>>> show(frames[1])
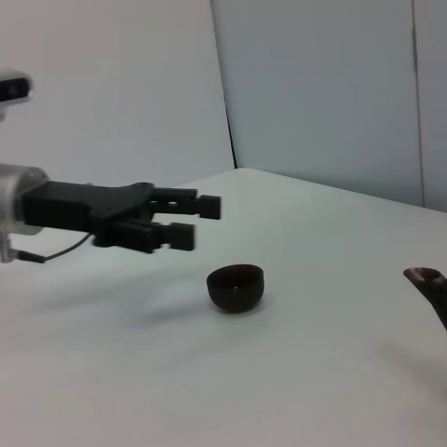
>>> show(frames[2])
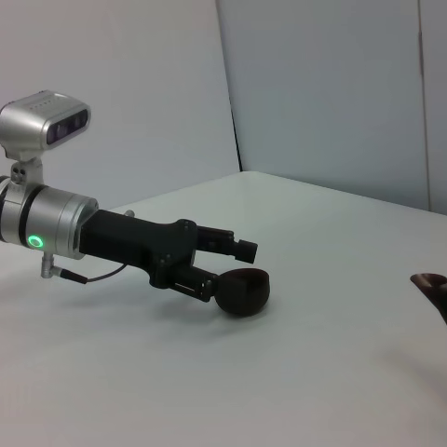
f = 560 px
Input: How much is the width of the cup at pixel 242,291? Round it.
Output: About 5 centimetres across.
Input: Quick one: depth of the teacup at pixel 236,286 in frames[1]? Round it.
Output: 51 centimetres from the camera.
